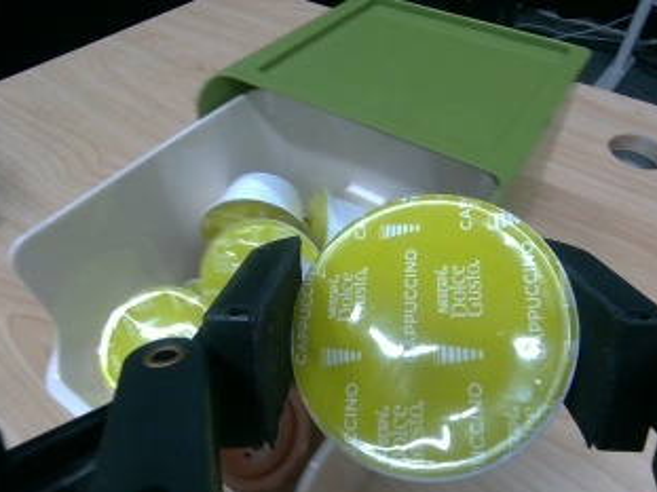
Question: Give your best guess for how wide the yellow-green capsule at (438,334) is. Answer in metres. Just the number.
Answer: 0.051

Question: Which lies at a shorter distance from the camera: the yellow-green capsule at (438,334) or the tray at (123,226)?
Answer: yellow-green capsule

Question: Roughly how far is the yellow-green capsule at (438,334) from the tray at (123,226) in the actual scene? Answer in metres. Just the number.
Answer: 0.165

